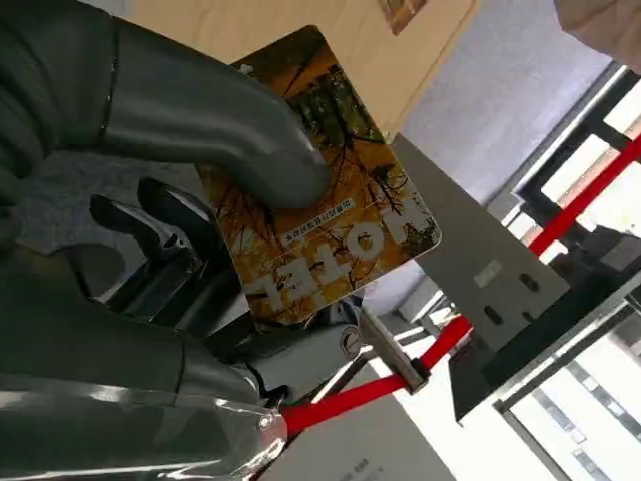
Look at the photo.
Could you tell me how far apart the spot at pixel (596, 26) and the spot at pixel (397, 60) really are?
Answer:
about 441 mm
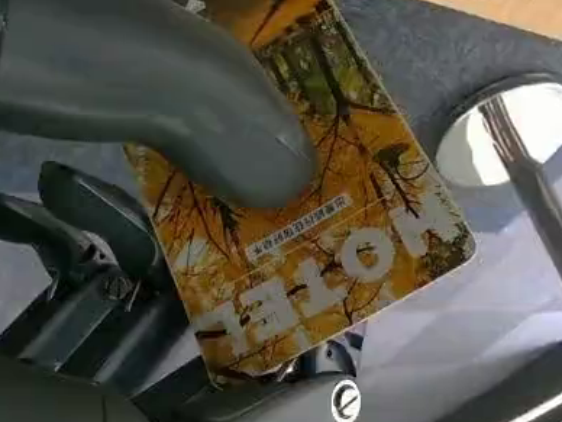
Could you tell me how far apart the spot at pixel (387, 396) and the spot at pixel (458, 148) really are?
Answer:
about 1780 mm
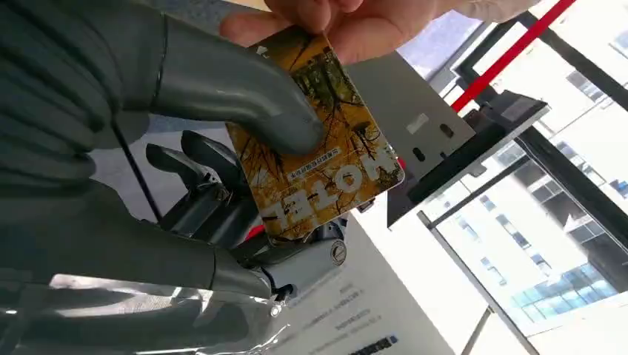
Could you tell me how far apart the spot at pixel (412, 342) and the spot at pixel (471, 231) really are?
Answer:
about 1246 mm
